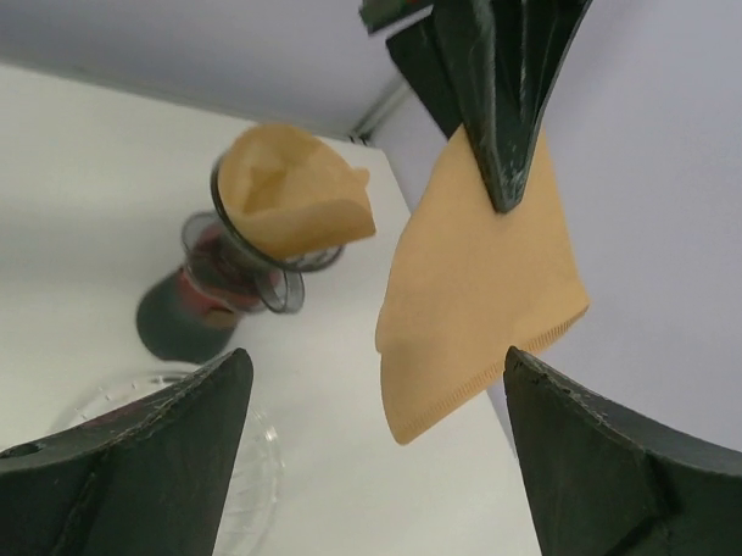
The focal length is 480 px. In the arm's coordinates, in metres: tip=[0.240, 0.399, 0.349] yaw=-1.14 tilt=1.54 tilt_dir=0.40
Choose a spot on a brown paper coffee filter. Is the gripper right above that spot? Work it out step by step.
Brown paper coffee filter: pixel (483, 283)
Where the gripper would land: (90, 534)
Gap right in the picture ≈ 0.046 m
Gap up in the picture ≈ 0.049 m
Picture right, in the arm's axes = (cos(yaw), sin(yaw)) = (cos(-1.14), sin(-1.14)) = (0.418, -0.909)
Picture up, in the arm's axes = (-sin(yaw), cos(yaw)) = (0.909, 0.418)
Move = gap right × picture right + gap up × picture up = 0.046 × (0.418, -0.909) + 0.049 × (0.909, 0.418) = (0.064, -0.021) m
Target = tip + move = (0.240, 0.399) + (0.064, -0.021) = (0.304, 0.378) m
Length of the move = √(0.064² + (-0.021)²) = 0.067 m
Lined up (within 0.02 m)? 0.067 ≥ 0.02, so no
